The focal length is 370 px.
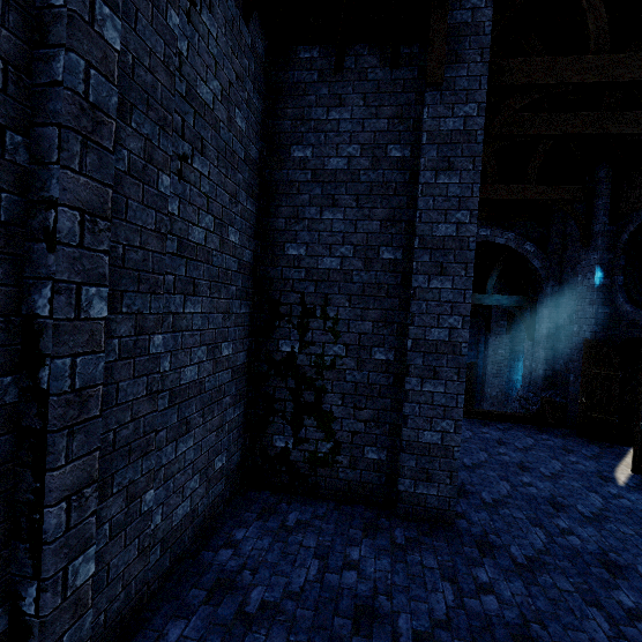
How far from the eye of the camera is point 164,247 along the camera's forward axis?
11.6 ft

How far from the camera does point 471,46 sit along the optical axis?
511cm

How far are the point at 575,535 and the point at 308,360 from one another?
459cm

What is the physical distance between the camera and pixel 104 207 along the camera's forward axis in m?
2.68

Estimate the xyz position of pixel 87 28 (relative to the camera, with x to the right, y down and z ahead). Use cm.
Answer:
(-153, -192, 242)

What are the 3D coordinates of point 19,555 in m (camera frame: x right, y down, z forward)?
(-1.98, 1.54, 2.46)

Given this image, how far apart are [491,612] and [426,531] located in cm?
138

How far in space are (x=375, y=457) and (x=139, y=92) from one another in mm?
5371

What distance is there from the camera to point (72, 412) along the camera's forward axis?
253cm

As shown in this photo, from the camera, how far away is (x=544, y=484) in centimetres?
687

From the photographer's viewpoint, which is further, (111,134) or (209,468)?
(209,468)

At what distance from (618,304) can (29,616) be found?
12.1 meters

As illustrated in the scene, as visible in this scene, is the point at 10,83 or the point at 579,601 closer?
the point at 10,83

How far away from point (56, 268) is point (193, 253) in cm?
175

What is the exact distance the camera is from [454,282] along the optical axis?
5.21m

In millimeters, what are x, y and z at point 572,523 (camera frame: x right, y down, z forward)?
(3803, 3065, 5566)

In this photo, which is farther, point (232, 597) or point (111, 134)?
point (232, 597)

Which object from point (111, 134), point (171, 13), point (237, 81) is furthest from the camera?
point (237, 81)

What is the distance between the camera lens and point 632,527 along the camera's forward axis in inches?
219

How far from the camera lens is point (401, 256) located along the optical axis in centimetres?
562

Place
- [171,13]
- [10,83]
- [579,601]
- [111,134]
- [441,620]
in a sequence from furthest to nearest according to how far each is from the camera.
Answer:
[579,601] → [441,620] → [171,13] → [111,134] → [10,83]

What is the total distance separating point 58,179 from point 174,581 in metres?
4.02

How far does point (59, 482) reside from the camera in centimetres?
247
